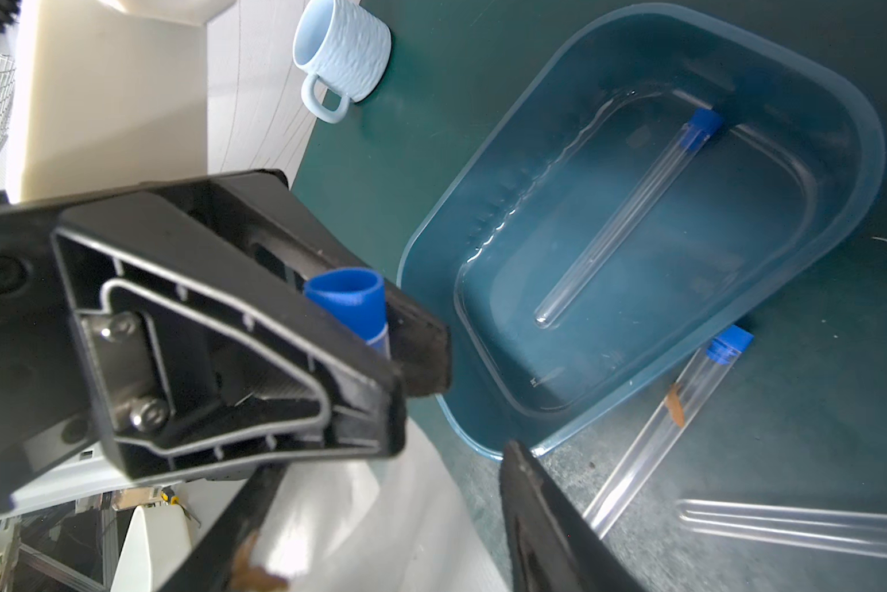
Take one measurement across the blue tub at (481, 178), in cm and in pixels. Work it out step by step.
Physical size ≈ 16.2 cm
Opposite edges: (527, 87), (713, 335)
Size in the image = √((713 - 527)² + (335 - 87)²) = 310 px
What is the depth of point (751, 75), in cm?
19.0
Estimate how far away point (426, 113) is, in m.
0.42
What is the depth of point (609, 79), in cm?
25.5
